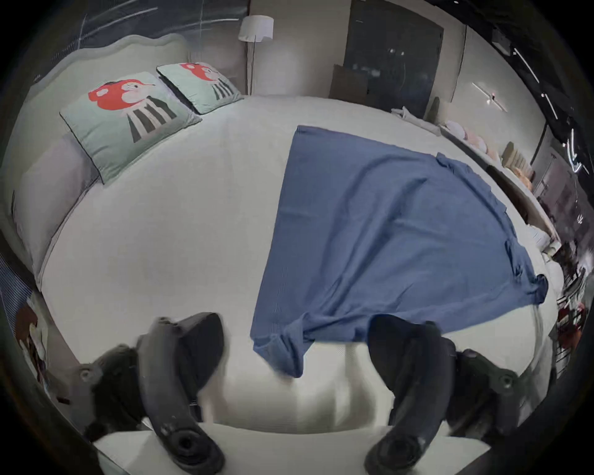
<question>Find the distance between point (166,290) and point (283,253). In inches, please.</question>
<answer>Approximately 5 inches</answer>
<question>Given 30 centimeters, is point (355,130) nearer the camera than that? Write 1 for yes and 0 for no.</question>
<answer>0</answer>
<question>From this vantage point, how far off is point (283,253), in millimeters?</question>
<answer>Approximately 173 millimeters</answer>
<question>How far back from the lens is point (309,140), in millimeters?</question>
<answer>Approximately 343 millimeters</answer>
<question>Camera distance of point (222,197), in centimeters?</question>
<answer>Approximately 22 centimeters</answer>
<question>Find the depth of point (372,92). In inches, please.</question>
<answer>Approximately 74 inches</answer>
